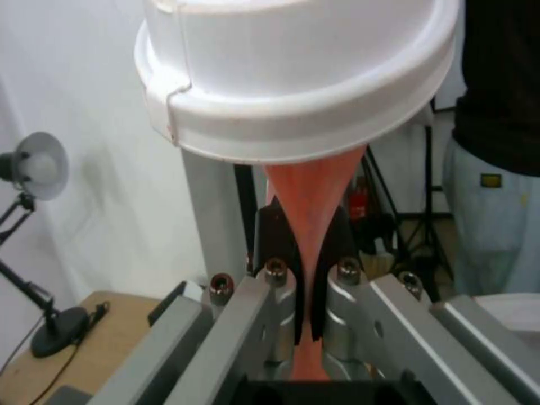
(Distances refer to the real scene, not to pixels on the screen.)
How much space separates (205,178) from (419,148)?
7.512 ft

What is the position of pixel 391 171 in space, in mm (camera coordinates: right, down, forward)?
(1145, -239, 2610)

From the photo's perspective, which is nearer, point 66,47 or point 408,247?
point 66,47

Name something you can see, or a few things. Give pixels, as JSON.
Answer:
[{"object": "cup", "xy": [309, 225]}, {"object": "white lid", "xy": [292, 85]}]

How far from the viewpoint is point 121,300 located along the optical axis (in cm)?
92.8

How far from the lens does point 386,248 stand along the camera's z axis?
2089 mm

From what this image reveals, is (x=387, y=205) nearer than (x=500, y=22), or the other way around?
(x=500, y=22)

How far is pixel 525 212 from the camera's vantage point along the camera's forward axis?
730 millimetres

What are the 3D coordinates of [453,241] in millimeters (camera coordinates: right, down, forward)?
(1472, 226, 2200)

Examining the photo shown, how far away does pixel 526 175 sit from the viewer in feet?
2.328

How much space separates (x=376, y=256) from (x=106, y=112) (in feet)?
5.957

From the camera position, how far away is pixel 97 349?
762 millimetres

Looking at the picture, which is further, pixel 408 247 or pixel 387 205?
pixel 387 205

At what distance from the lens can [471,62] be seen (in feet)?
2.487

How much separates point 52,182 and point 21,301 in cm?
51.2

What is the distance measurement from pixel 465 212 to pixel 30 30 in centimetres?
135.1

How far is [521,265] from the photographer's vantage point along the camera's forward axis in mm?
767

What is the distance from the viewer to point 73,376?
0.701 m
